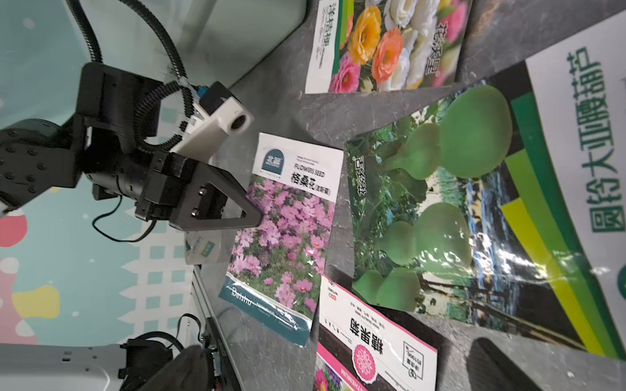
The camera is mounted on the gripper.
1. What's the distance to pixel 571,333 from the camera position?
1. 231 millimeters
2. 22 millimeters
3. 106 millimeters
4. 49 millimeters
3
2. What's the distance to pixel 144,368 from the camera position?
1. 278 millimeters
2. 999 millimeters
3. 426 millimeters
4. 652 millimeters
3
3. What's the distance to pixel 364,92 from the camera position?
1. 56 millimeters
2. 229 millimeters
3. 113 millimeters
2
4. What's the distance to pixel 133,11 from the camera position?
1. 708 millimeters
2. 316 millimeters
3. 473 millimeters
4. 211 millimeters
2
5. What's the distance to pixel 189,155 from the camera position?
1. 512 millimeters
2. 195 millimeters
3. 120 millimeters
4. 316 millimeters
4
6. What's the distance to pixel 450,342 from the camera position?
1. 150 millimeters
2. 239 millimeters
1
